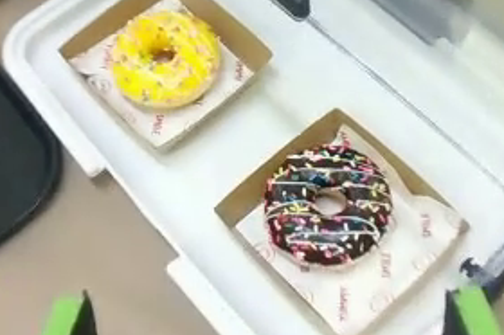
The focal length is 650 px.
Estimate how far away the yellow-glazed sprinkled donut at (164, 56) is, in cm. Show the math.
True size ≈ 9.0 cm
Opposite edges: (112, 60), (220, 60)
Size in pixels = 220 − 112 = 108 px
Depth = focal length × true size ÷ size in pixels = 650 × 9.0 ÷ 108 = 54.2 cm
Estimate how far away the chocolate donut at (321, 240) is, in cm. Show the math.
True size ≈ 9.0 cm
Opposite edges: (265, 205), (391, 205)
Size in pixels = 391 − 265 = 126 px
Depth = focal length × true size ÷ size in pixels = 650 × 9.0 ÷ 126 = 46.4 cm
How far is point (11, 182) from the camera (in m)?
0.524
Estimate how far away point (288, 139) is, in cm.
52.5
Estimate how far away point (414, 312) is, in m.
0.439
